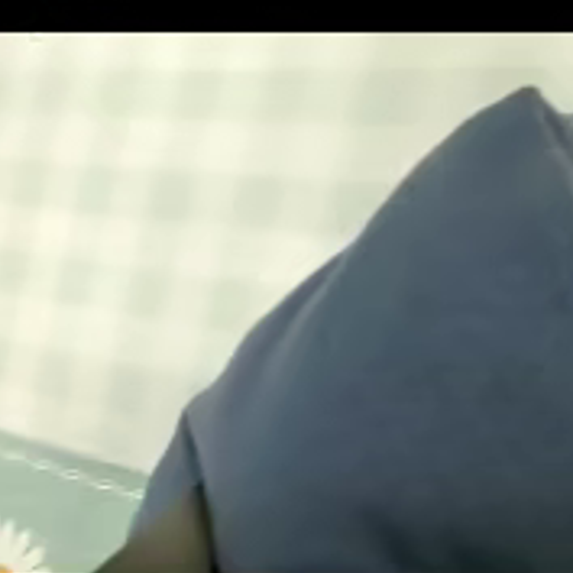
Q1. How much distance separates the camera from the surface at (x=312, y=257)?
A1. 55.4 centimetres

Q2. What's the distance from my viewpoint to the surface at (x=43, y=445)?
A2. 65.0 centimetres

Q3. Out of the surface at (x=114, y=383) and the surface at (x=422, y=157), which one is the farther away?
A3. the surface at (x=114, y=383)

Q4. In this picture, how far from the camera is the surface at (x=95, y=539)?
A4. 60.8 centimetres

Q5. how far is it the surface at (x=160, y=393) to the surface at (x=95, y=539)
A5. 14.0 centimetres

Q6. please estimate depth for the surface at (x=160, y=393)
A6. 59.9 centimetres

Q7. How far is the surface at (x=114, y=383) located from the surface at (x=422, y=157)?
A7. 30.9 centimetres

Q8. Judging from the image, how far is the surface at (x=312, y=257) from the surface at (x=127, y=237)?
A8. 17.6 centimetres

